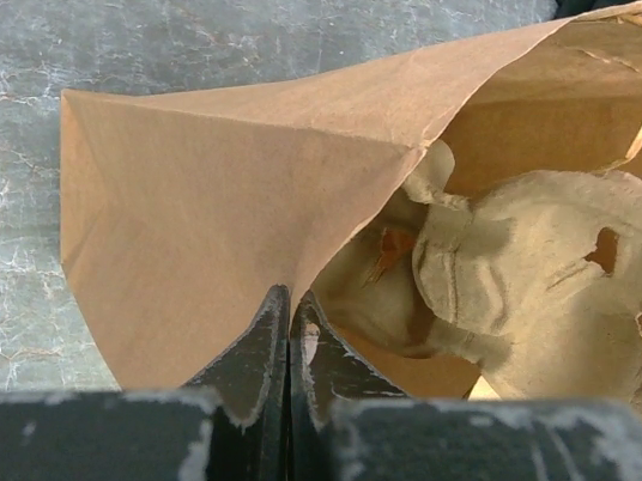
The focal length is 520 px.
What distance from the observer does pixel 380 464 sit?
31 millimetres

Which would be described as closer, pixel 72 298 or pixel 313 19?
pixel 72 298

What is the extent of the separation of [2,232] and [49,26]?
14.3cm

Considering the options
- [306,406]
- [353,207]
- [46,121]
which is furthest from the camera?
[46,121]

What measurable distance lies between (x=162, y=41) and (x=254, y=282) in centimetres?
29.3

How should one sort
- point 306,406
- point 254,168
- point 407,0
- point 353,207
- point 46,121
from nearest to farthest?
point 306,406 < point 353,207 < point 254,168 < point 46,121 < point 407,0

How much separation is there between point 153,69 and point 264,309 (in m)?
0.315

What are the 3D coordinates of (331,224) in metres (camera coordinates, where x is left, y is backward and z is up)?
(-0.002, -0.120, 0.004)

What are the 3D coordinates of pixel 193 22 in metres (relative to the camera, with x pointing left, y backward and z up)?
(0.099, -0.395, 0.170)

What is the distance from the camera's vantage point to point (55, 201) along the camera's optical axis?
348 millimetres

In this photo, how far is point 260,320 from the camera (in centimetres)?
11.5

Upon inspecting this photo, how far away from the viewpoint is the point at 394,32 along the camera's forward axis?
502 mm

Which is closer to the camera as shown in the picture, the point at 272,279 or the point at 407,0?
the point at 272,279

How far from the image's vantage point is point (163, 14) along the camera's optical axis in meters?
0.381

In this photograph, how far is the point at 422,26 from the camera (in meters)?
0.521

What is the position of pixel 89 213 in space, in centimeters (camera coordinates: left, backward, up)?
(14.5, -31.7, 1.7)

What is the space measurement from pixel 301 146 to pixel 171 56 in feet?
0.990

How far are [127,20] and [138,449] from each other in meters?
0.400

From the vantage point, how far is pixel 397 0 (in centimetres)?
50.2

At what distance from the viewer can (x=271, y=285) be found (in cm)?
15.1

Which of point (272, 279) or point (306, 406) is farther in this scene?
point (272, 279)

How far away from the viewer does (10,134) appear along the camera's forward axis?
0.331 metres

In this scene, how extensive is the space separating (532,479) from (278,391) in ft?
0.168
